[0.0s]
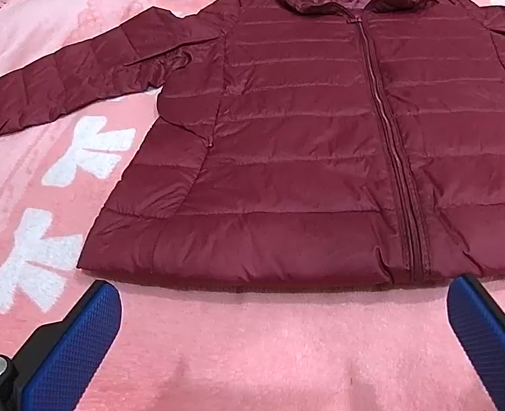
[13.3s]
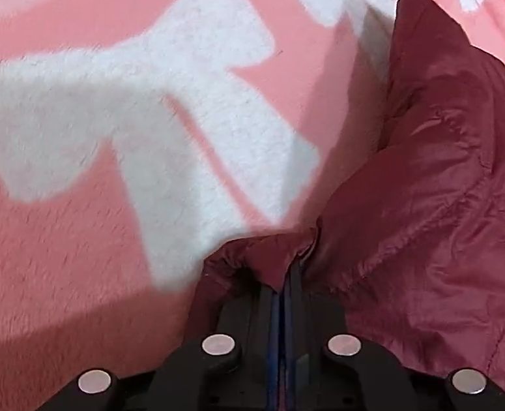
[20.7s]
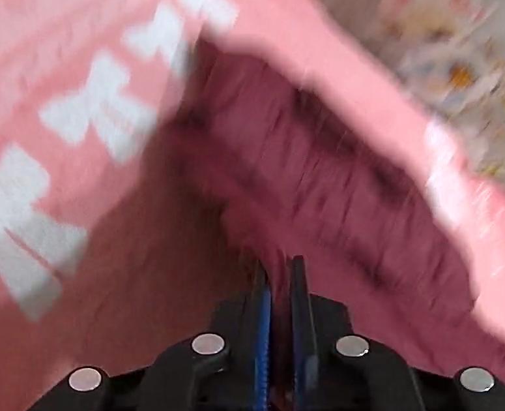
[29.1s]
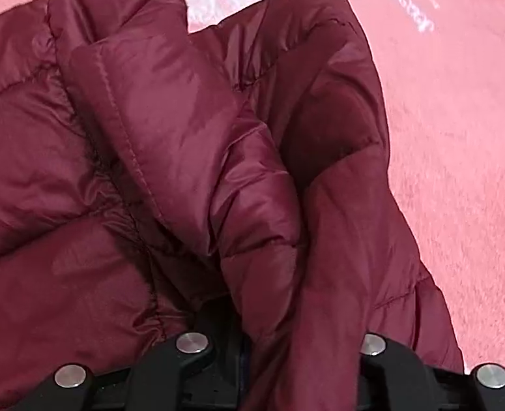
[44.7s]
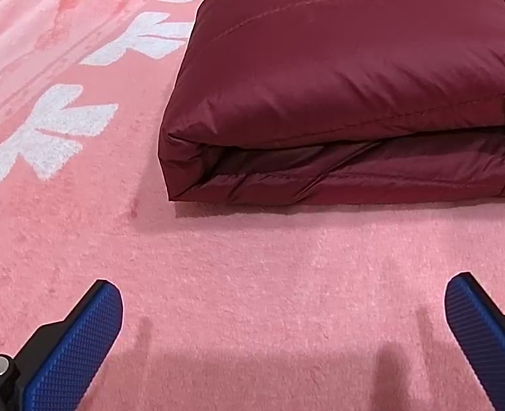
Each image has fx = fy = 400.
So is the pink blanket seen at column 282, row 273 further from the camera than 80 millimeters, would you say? yes
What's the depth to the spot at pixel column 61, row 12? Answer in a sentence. From where the picture was taken, the spot at pixel column 61, row 12 is about 406 millimeters away.
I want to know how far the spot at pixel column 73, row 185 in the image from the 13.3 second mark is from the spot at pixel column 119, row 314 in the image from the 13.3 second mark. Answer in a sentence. A straight line from the spot at pixel column 73, row 185 in the image from the 13.3 second mark to the spot at pixel column 119, row 314 in the image from the 13.3 second mark would be 35 millimeters long.
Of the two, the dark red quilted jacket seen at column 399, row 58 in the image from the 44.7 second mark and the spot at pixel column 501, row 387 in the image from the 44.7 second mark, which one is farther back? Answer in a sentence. Between the dark red quilted jacket seen at column 399, row 58 in the image from the 44.7 second mark and the spot at pixel column 501, row 387 in the image from the 44.7 second mark, the object deeper in the scene is the dark red quilted jacket seen at column 399, row 58 in the image from the 44.7 second mark.
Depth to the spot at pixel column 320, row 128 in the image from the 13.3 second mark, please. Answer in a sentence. The distance between the lens and the spot at pixel column 320, row 128 in the image from the 13.3 second mark is 154 millimeters.
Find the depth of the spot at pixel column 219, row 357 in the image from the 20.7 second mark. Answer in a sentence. The spot at pixel column 219, row 357 in the image from the 20.7 second mark lies at roughly 79 millimeters from the camera.
